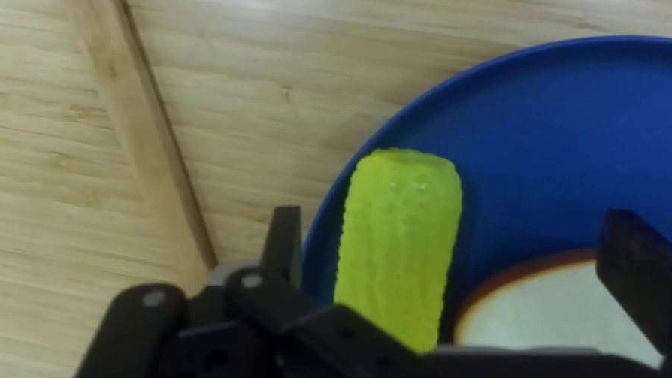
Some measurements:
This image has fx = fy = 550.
**Question:** Camera distance of the point at x=655, y=22? I need it in cm.
**Answer:** The point at x=655, y=22 sits about 19.8 cm away.

**Question:** The point at x=380, y=72 vs the point at x=220, y=246: is the first one nearer the camera? Reply YES or NO.
**Answer:** YES

**Question:** Is the point at x=56, y=349 further back in the scene than the point at x=171, y=199? Reply YES or NO.
**Answer:** YES

